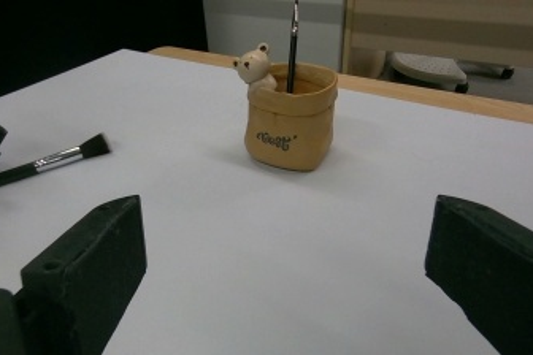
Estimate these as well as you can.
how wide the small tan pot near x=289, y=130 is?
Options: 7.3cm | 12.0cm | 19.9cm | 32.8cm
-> 7.3cm
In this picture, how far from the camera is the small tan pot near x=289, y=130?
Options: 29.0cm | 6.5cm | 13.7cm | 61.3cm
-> 29.0cm
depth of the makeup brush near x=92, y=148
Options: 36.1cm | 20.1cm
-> 36.1cm
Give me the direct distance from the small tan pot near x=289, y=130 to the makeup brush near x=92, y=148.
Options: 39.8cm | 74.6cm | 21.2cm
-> 21.2cm
